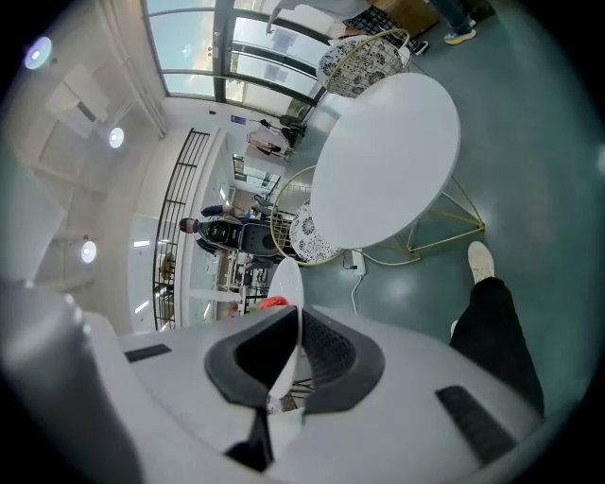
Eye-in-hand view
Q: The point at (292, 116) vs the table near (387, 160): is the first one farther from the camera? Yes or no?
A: Yes
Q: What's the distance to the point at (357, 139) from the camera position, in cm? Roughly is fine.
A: 32
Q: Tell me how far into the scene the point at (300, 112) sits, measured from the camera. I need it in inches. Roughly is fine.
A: 126
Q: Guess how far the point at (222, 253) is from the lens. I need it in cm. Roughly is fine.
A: 145
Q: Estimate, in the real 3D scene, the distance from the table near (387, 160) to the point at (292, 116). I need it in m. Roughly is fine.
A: 4.55
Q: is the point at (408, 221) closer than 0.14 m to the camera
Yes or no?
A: No
